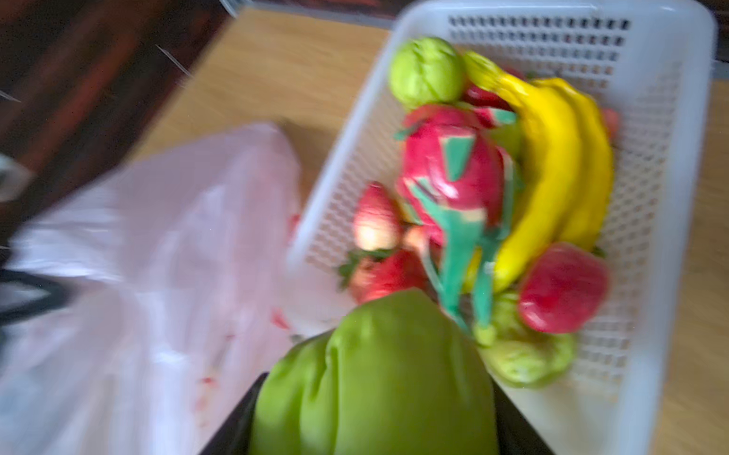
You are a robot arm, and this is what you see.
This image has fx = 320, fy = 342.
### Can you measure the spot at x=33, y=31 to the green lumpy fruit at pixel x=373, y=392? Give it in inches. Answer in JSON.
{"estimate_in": 30.5}

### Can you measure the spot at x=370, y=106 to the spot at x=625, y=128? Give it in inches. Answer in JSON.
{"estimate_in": 9.4}

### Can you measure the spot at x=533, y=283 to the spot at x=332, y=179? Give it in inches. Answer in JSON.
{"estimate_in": 7.4}

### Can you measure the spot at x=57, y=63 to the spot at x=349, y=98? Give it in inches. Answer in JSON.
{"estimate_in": 20.7}

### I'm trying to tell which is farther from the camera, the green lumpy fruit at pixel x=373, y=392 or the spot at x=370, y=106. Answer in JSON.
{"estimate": "spot at x=370, y=106"}

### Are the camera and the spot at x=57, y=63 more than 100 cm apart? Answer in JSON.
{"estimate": false}

